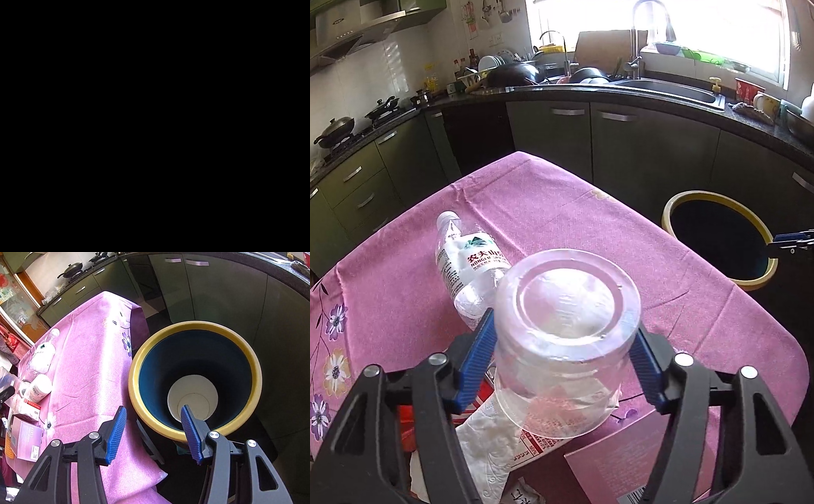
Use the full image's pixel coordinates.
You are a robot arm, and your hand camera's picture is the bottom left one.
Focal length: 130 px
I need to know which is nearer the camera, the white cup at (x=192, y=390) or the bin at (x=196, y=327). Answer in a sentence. Of the white cup at (x=192, y=390) and the bin at (x=196, y=327), nearest the camera position is the bin.
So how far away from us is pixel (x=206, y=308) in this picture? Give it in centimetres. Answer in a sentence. The z-distance from the camera to pixel (x=206, y=308) is 55.9 centimetres.
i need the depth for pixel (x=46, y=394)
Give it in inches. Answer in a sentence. In camera coordinates, pixel (x=46, y=394) has a depth of 8.6 inches.
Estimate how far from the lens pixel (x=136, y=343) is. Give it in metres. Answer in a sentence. The estimated depth of pixel (x=136, y=343) from the camera is 0.629 metres.
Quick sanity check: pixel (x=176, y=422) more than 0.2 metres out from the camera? Yes
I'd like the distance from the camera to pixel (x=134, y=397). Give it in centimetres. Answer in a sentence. The estimated depth of pixel (x=134, y=397) from the camera is 21.5 centimetres.
